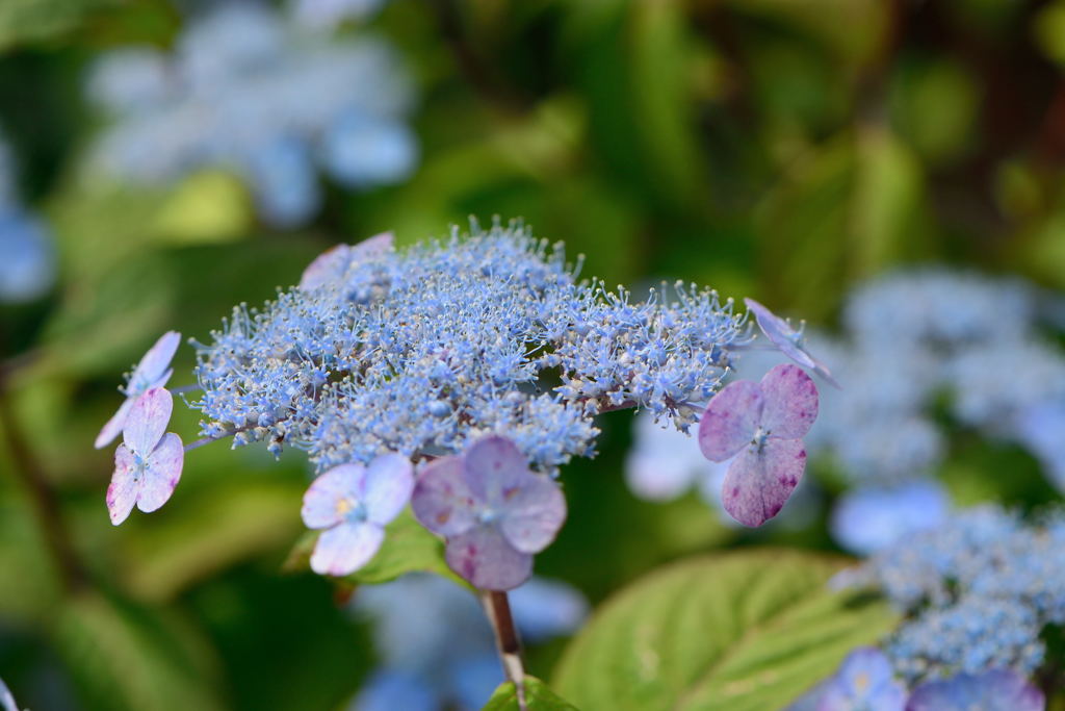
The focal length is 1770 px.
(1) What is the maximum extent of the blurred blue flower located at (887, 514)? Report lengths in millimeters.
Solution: 30
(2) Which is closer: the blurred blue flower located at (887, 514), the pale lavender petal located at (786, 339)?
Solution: pale lavender petal
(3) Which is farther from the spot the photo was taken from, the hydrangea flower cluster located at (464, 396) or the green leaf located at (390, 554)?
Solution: green leaf
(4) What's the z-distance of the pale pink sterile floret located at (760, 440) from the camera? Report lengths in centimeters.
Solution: 27.3
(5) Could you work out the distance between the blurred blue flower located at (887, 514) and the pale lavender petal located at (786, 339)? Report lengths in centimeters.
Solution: 14.7
